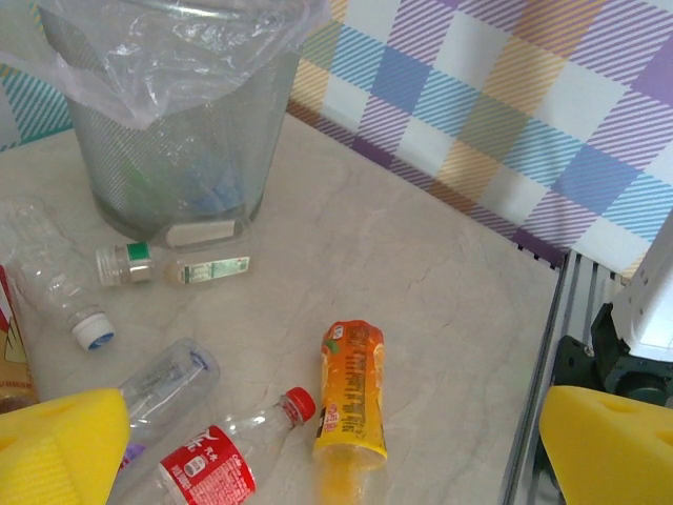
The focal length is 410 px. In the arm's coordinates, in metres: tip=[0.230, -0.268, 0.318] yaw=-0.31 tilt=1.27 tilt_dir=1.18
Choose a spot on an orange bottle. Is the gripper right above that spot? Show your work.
Orange bottle: pixel (352, 390)
Spot straight below the gripper: below the image
Offset right in the image ~ 0.078 m
Offset up in the image ~ 0.134 m
Image right, in the arm's axes = (cos(yaw), sin(yaw)) = (cos(-0.31), sin(-0.31)) = (0.952, -0.305)
Image up, in the arm's axes = (-sin(yaw), cos(yaw)) = (0.305, 0.952)
Move = offset right * image right + offset up * image up = 0.078 * (0.952, -0.305) + 0.134 * (0.305, 0.952) = (0.115, 0.104) m
Goal = tip + move = (0.230, -0.268) + (0.115, 0.104) = (0.345, -0.164) m
Length of the move = sqrt(0.115**2 + 0.104**2) = 0.155 m
Lined up (within 0.02 m)? 0.155 >= 0.02, so no
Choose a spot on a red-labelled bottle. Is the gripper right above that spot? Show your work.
Red-labelled bottle: pixel (210, 460)
Spot straight below the gripper: below the image
Offset right in the image ~ -0.031 m
Offset up in the image ~ 0.067 m
Image right, in the arm's axes = (cos(yaw), sin(yaw)) = (cos(-0.31), sin(-0.31)) = (0.952, -0.305)
Image up, in the arm's axes = (-sin(yaw), cos(yaw)) = (0.305, 0.952)
Move = offset right * image right + offset up * image up = -0.031 * (0.952, -0.305) + 0.067 * (0.305, 0.952) = (-0.009, 0.073) m
Goal = tip + move = (0.230, -0.268) + (-0.009, 0.073) = (0.221, -0.195) m
Length of the move = sqrt((-0.009)**2 + 0.073**2) = 0.074 m
Lined up (within 0.02 m)? 0.074 >= 0.02, so no
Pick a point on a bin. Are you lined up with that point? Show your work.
Bin: pixel (179, 126)
Spot straight below the gripper: below the image
Offset right in the image ~ -0.113 m
Offset up in the image ~ 0.310 m
Image right, in the arm's axes = (cos(yaw), sin(yaw)) = (cos(-0.31), sin(-0.31)) = (0.952, -0.305)
Image up, in the arm's axes = (-sin(yaw), cos(yaw)) = (0.305, 0.952)
Move = offset right * image right + offset up * image up = -0.113 * (0.952, -0.305) + 0.310 * (0.305, 0.952) = (-0.013, 0.330) m
Goal = tip + move = (0.230, -0.268) + (-0.013, 0.330) = (0.217, 0.062) m
Length of the move = sqrt((-0.013)**2 + 0.330**2) = 0.330 m
Lined up (within 0.02 m)? 0.330 >= 0.02, so no
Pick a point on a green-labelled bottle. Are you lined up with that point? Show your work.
Green-labelled bottle: pixel (175, 265)
Spot straight below the gripper: below the image
Offset right in the image ~ -0.108 m
Offset up in the image ~ 0.267 m
Image right, in the arm's axes = (cos(yaw), sin(yaw)) = (cos(-0.31), sin(-0.31)) = (0.952, -0.305)
Image up, in the arm's axes = (-sin(yaw), cos(yaw)) = (0.305, 0.952)
Move = offset right * image right + offset up * image up = -0.108 * (0.952, -0.305) + 0.267 * (0.305, 0.952) = (-0.021, 0.287) m
Goal = tip + move = (0.230, -0.268) + (-0.021, 0.287) = (0.209, 0.019) m
Length of the move = sqrt((-0.021)**2 + 0.287**2) = 0.288 m
Lined up (within 0.02 m)? 0.288 >= 0.02, so no
